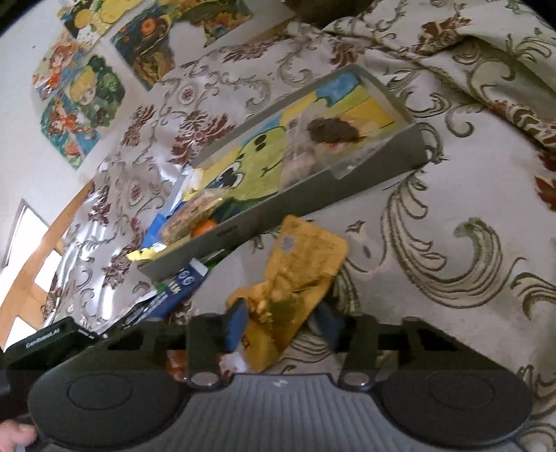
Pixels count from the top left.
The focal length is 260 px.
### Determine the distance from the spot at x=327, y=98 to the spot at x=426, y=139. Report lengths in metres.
0.196 metres

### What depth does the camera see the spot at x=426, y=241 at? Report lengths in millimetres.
126 millimetres

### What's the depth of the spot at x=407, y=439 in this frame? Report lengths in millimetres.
34 millimetres

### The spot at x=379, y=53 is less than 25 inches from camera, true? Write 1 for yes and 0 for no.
1

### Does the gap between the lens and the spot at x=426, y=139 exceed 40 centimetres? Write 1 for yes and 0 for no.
0

